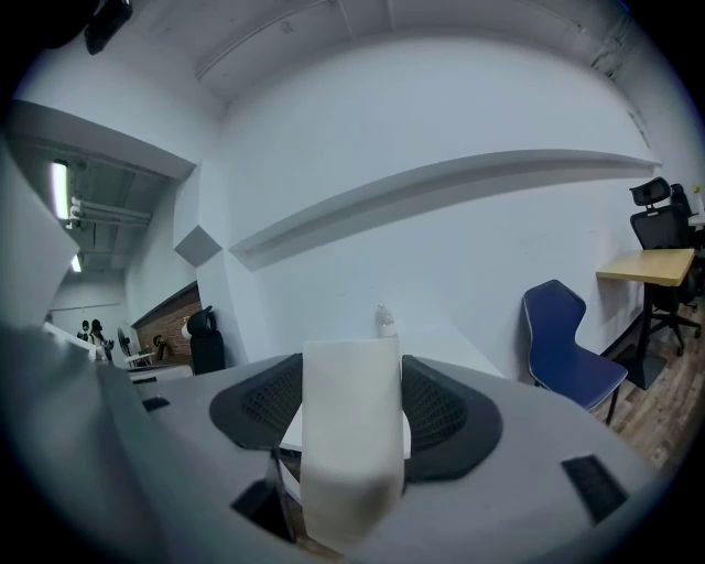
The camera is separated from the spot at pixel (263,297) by 89.6 cm.
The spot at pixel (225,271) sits 75.4 cm from the camera.
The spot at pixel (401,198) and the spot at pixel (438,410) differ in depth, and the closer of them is the spot at pixel (438,410).
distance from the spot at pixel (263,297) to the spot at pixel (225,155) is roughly 98.5 cm
